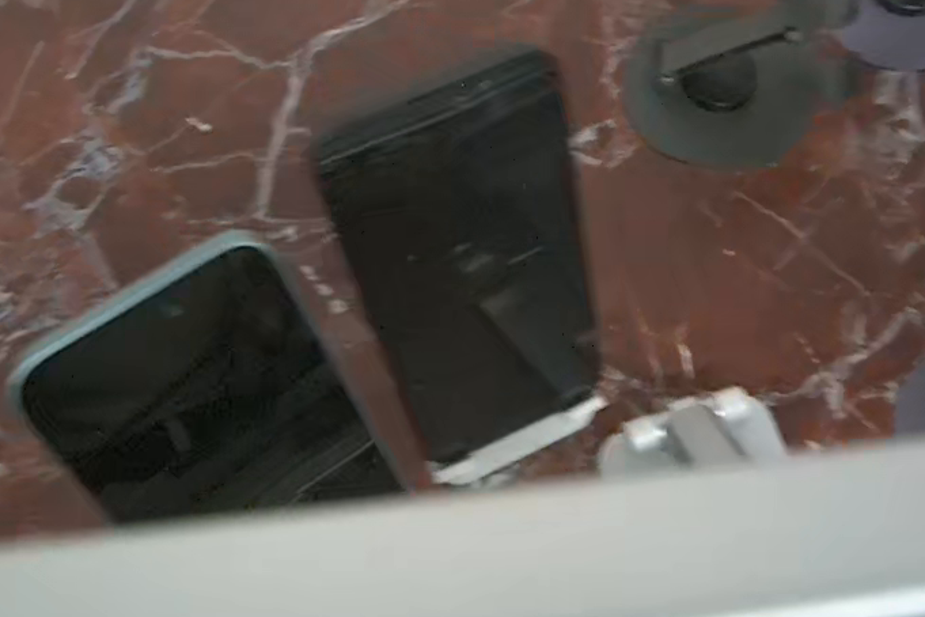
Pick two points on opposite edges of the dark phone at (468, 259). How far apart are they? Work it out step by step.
Actual size ~ 6.9 cm
Opposite edges: (361, 300), (577, 218)
Apparent size = sqrt((577 - 361)**2 + (300 - 218)**2) = 231 px
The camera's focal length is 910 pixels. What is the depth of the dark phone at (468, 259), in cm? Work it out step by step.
Depth = focal length * actual size / apparent size = 910 * 6.9 / 231 = 27.2 cm
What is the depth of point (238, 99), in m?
0.423
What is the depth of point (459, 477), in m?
0.332
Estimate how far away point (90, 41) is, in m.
0.443
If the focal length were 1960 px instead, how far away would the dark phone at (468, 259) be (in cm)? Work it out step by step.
Depth = focal length * actual size / apparent size = 1960 * 6.9 / 231 = 58.5 cm
